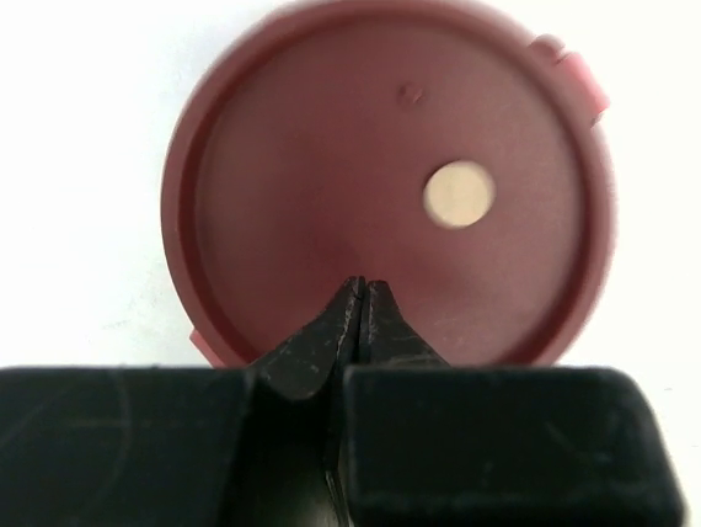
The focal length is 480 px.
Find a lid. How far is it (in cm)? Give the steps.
Position in the image: (312, 138)
Endpoints: (164, 176), (608, 176)
Apparent size = 608 - 164 = 444 px
True size ~ 13.9 cm
Depth = focal length * true size / apparent size = 480 * 13.9 / 444 = 15.0 cm
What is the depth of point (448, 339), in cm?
16.5
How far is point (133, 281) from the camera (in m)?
0.23
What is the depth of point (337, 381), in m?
0.07
